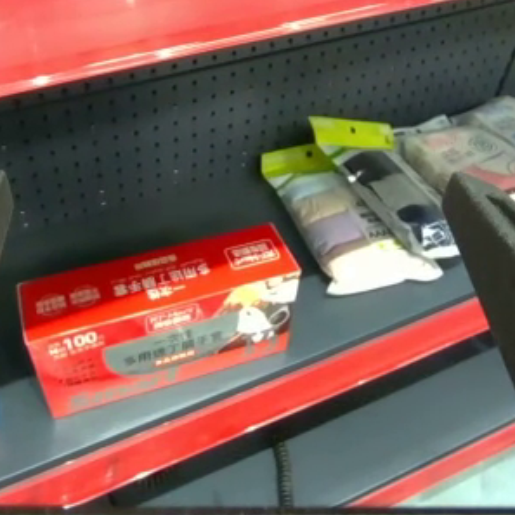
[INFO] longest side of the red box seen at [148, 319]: 23.8 cm
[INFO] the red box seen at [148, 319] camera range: 47.2 cm
